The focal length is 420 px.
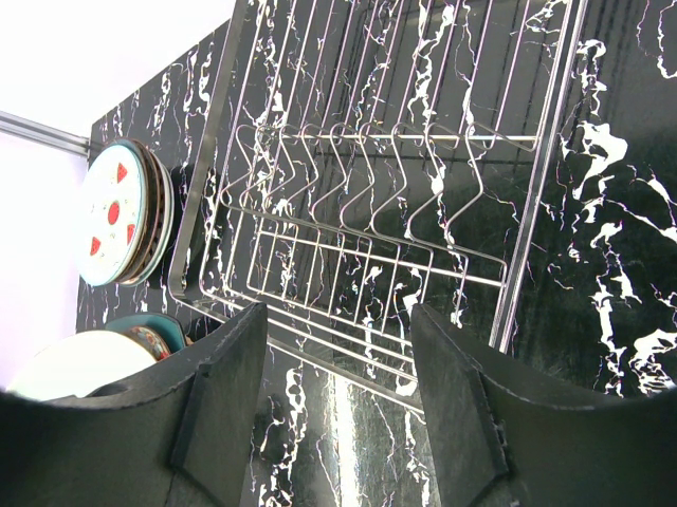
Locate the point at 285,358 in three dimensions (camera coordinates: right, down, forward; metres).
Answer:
(-0.062, 0.108, 0.443)

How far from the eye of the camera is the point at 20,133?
0.800 m

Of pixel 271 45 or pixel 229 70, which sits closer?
pixel 271 45

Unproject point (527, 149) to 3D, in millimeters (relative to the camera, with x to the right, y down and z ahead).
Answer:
(145, -86, 324)

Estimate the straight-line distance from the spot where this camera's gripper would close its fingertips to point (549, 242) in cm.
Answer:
22.3

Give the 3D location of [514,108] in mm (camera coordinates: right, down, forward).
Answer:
(140, -123, 336)

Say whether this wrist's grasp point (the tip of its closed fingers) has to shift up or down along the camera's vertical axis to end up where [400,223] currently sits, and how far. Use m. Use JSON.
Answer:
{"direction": "up", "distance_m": 0.051}

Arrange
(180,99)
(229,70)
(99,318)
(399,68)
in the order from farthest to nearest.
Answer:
(99,318) → (180,99) → (229,70) → (399,68)

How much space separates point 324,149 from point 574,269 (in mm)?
276

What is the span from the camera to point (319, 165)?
45.4 centimetres

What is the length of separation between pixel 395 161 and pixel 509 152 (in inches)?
4.17

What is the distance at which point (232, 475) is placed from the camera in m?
0.102

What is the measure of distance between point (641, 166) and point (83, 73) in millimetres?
804

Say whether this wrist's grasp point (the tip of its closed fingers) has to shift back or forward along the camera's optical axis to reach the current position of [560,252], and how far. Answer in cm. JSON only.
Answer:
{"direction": "forward", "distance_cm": 15.2}

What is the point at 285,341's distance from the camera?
447 millimetres

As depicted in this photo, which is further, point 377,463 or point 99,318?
point 99,318

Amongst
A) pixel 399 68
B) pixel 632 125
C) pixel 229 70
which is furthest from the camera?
pixel 229 70

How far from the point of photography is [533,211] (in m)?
0.316

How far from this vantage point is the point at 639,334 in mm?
266

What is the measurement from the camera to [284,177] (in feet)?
1.588

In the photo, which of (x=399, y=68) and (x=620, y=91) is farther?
(x=399, y=68)

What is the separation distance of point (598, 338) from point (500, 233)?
10.1cm

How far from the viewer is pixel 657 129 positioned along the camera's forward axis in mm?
276

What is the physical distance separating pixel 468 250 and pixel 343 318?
14.7 centimetres

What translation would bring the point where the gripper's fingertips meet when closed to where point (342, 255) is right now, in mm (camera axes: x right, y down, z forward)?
(1, -22, 268)

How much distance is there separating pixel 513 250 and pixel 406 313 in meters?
0.104

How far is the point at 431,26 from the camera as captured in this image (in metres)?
0.394
